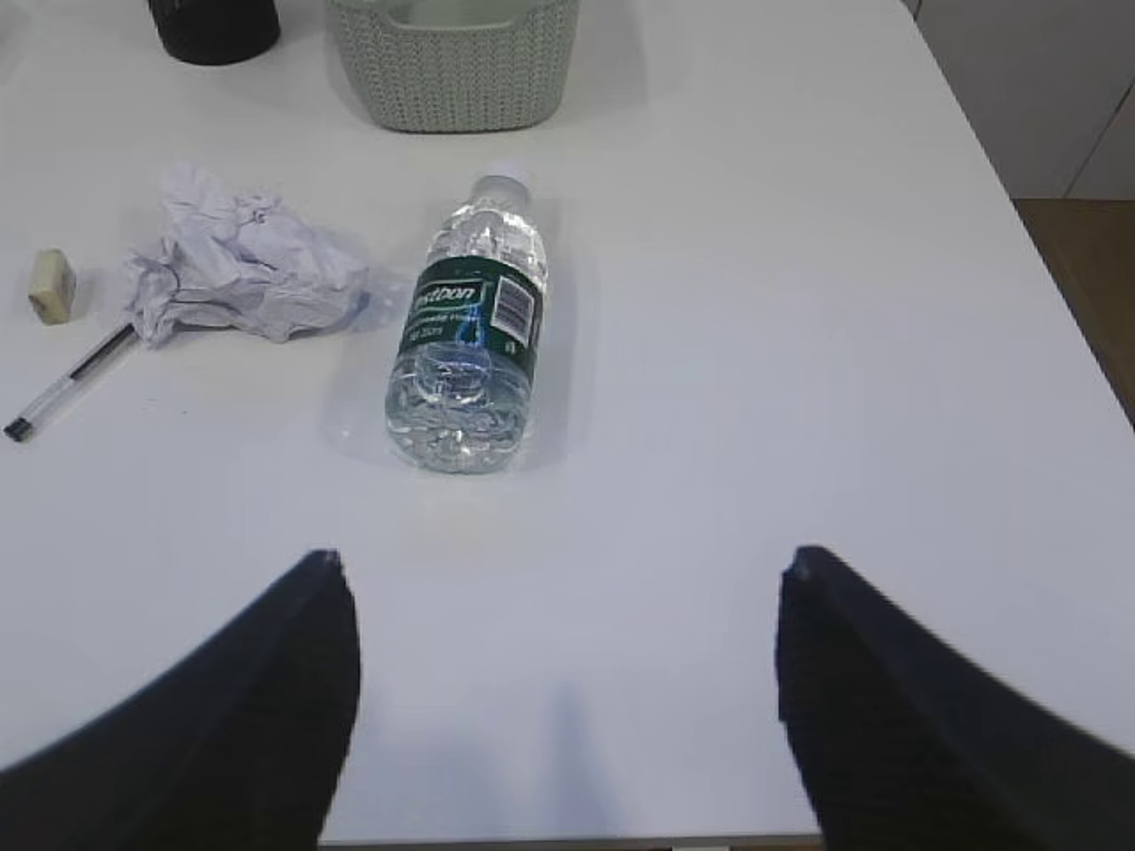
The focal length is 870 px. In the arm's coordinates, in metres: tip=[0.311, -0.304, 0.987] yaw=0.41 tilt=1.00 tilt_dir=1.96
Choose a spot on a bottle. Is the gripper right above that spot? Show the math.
Bottle: at (458, 394)
Going straight down, the gripper lands at: (536, 810)
Gap right in the image ~ -0.032 m
Gap up in the image ~ 0.150 m
Image right, in the arm's axes = (cos(yaw), sin(yaw)) = (cos(0.41), sin(0.41)) = (0.917, 0.399)
Image up, in the arm's axes = (-sin(yaw), cos(yaw)) = (-0.399, 0.917)
Move = gap right * image right + gap up * image up = -0.032 * (0.917, 0.399) + 0.150 * (-0.399, 0.917) = (-0.089, 0.125) m
New position = tip + move = (0.311, -0.304) + (-0.089, 0.125) = (0.222, -0.179) m
Distance to move = sqrt((-0.089)**2 + 0.125**2) = 0.153 m
Lined up (within 0.02 m)? 0.153 >= 0.02, so no
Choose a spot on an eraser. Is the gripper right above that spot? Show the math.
Eraser: at (54, 275)
Going straight down, the gripper lands at: (536, 810)
Gap right in the image ~ -0.238 m
Gap up in the image ~ 0.246 m
Image right, in the arm's axes = (cos(yaw), sin(yaw)) = (cos(0.41), sin(0.41)) = (0.917, 0.399)
Image up, in the arm's axes = (-sin(yaw), cos(yaw)) = (-0.399, 0.917)
Move = gap right * image right + gap up * image up = -0.238 * (0.917, 0.399) + 0.246 * (-0.399, 0.917) = (-0.316, 0.131) m
New position = tip + move = (0.311, -0.304) + (-0.316, 0.131) = (-0.005, -0.173) m
Distance to move = sqrt((-0.316)**2 + 0.131**2) = 0.342 m
Lined up (within 0.02 m)? 0.342 >= 0.02, so no
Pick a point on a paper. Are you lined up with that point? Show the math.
Paper: at (238, 261)
Going straight down, the gripper lands at: (536, 810)
Gap right in the image ~ -0.144 m
Gap up in the image ~ 0.244 m
Image right, in the arm's axes = (cos(yaw), sin(yaw)) = (cos(0.41), sin(0.41)) = (0.917, 0.399)
Image up, in the arm's axes = (-sin(yaw), cos(yaw)) = (-0.399, 0.917)
Move = gap right * image right + gap up * image up = -0.144 * (0.917, 0.399) + 0.244 * (-0.399, 0.917) = (-0.229, 0.166) m
New position = tip + move = (0.311, -0.304) + (-0.229, 0.166) = (0.082, -0.138) m
Distance to move = sqrt((-0.229)**2 + 0.166**2) = 0.283 m
Lined up (within 0.02 m)? 0.283 >= 0.02, so no
